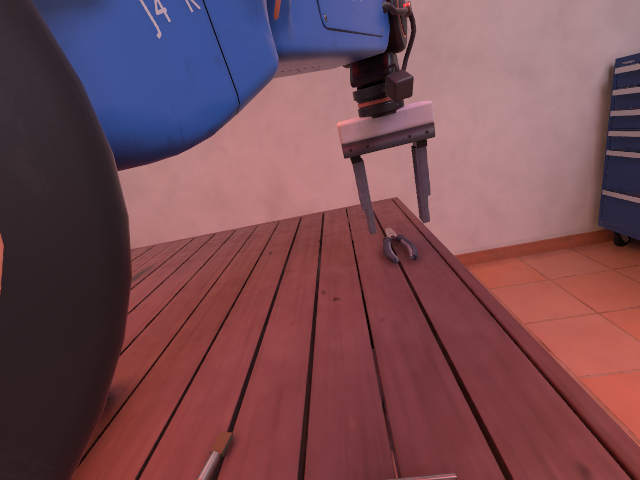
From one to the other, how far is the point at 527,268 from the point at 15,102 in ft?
6.71

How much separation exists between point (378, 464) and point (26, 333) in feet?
0.79

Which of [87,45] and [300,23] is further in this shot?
[300,23]

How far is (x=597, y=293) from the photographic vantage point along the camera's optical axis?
1.38 metres

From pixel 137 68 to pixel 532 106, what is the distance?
1969mm

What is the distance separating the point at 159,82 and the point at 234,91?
29 millimetres

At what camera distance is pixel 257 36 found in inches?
4.49

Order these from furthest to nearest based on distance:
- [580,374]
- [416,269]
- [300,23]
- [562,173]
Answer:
[562,173]
[580,374]
[416,269]
[300,23]

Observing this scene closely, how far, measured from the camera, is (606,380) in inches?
39.03

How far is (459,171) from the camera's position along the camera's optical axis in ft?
5.49

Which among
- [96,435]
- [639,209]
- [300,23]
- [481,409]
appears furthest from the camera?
[639,209]

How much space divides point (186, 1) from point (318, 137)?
1628mm

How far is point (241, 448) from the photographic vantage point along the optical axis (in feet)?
0.81

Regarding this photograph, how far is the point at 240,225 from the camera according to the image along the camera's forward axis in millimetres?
1826

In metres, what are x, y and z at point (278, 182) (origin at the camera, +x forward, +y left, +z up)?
(1.729, 0.236, 0.328)

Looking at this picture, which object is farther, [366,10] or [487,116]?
[487,116]

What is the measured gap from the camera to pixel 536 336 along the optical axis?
1.23 meters

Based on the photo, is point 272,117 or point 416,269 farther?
point 272,117

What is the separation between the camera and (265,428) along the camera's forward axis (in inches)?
10.19

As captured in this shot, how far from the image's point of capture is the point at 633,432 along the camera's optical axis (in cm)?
83.7

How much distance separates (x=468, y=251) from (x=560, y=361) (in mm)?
827

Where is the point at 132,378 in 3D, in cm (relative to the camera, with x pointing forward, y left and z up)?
(36.0, 22.2, -16.4)

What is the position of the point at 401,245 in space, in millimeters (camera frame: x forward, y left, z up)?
(556, -149, -10)
